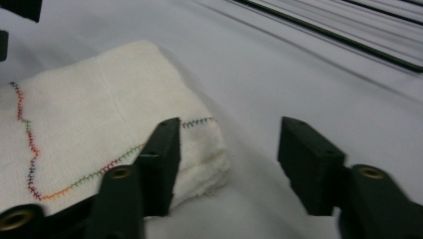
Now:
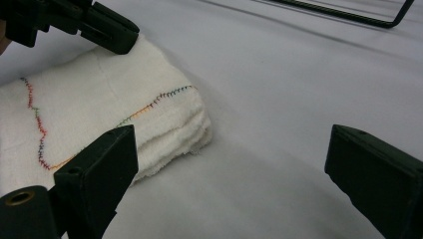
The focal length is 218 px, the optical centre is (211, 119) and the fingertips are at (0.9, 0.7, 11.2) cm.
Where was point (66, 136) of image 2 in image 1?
[62, 161]
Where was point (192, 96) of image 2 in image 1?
[212, 131]
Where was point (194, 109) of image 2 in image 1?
[214, 150]
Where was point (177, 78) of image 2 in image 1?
[196, 106]
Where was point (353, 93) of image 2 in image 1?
[383, 143]
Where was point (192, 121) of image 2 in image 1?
[211, 163]
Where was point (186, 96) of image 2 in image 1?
[205, 130]
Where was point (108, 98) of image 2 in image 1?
[113, 119]
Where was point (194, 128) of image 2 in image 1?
[212, 172]
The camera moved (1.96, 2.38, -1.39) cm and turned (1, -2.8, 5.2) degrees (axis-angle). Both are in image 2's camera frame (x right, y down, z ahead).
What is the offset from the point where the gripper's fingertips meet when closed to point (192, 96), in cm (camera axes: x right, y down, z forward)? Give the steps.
Match in image 1: (212, 131)
Lens distortion: small
Without the rotation = (212, 131) rotated by (-1, 2.8, -5.2) degrees = (224, 134)
Disparity in y = 134 - 96 = 38 px
Pixels from centre = 134 - 119 = 15 px
Depth = (focal length × move down - pixels from centre × move ahead) / disparity = (218 × 2.38 - 15 × (-1.39)) / 38 = (518.84 - (-20.85)) / 38 = 539.69 / 38 = 14.2 cm
Right of the camera = (x - centre x) × depth / focal length = (192 - 211) × 14.2 / 218 = -1.2 cm
Down from the camera = (y - centre y) × depth / focal length = (96 - 119) × 14.2 / 218 = -1.5 cm
From the fingertips = (right, down, depth) - fingertips = (-1.2, -1.5, 14.2) - (0.9, 0.7, 11.2) = (-2.1, -2.2, 3.0) cm
If I closed now, would that point be between the fingertips? no
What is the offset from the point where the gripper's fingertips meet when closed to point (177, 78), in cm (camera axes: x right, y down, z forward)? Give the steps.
Match in image 1: (196, 106)
Lens distortion: small
Without the rotation = (196, 106) rotated by (-1, 2.8, -5.2) degrees = (206, 111)
Disparity in y = 111 - 78 = 33 px
Pixels from centre = 111 - 119 = -8 px
Depth = (focal length × move down - pixels from centre × move ahead) / disparity = (218 × 2.38 - (-8) × (-1.39)) / 33 = (518.84 - 11.12) / 33 = 507.72 / 33 = 15.4 cm
Right of the camera = (x - centre x) × depth / focal length = (177 - 211) × 15.4 / 218 = -2.4 cm
Down from the camera = (y - centre y) × depth / focal length = (78 - 119) × 15.4 / 218 = -2.9 cm
From the fingertips = (right, down, depth) - fingertips = (-2.4, -2.9, 15.4) - (0.9, 0.7, 11.2) = (-3.3, -3.6, 4.2) cm
If I closed now, would that point be between the fingertips? no
